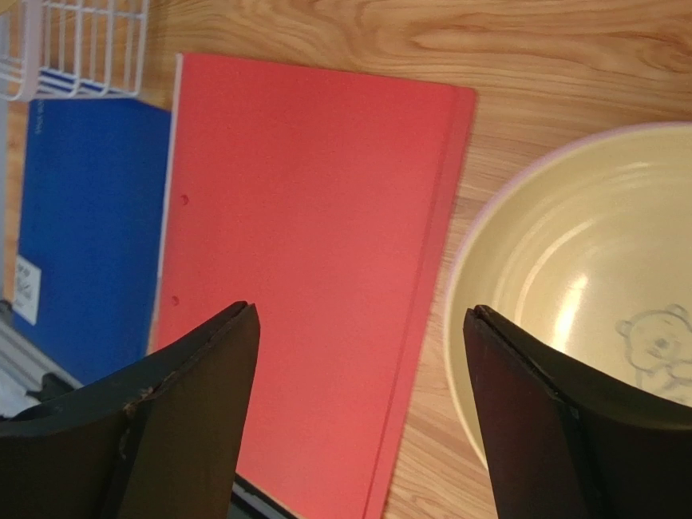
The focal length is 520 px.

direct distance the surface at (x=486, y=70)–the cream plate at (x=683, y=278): 15 cm.
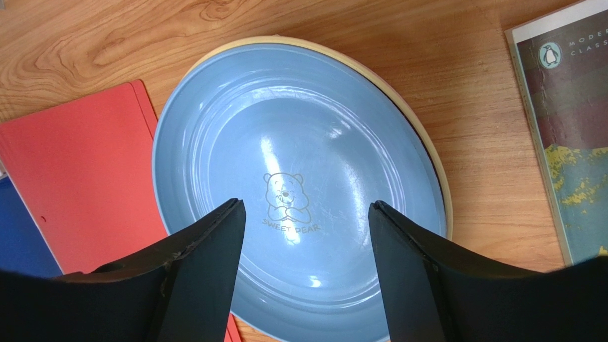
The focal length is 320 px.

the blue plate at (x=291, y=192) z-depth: 21 cm.
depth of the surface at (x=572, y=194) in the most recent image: 15 cm.
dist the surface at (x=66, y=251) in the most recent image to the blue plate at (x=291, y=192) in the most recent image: 34 cm.
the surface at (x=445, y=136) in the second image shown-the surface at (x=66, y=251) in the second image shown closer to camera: The surface at (x=445, y=136) in the second image shown.
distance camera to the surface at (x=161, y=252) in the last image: 9 cm.
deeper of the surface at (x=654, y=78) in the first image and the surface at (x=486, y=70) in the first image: The surface at (x=486, y=70) in the first image.
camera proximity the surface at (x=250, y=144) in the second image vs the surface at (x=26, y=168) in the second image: The surface at (x=250, y=144) in the second image.
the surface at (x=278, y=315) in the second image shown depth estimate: 24 cm.
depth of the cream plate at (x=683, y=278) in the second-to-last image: 23 cm.
